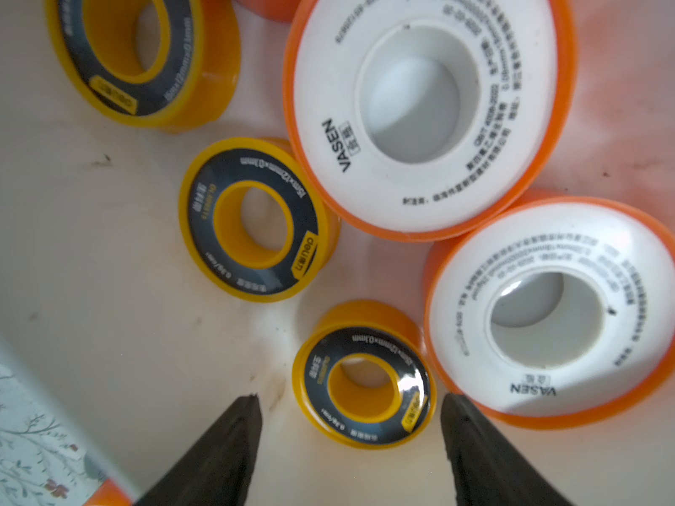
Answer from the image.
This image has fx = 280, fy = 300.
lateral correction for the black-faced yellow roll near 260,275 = 36 mm to the left
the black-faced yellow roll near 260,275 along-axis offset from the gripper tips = 27 mm
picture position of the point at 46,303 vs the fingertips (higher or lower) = higher
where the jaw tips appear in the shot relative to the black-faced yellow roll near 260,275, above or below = below
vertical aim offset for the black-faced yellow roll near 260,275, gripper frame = 34 mm up
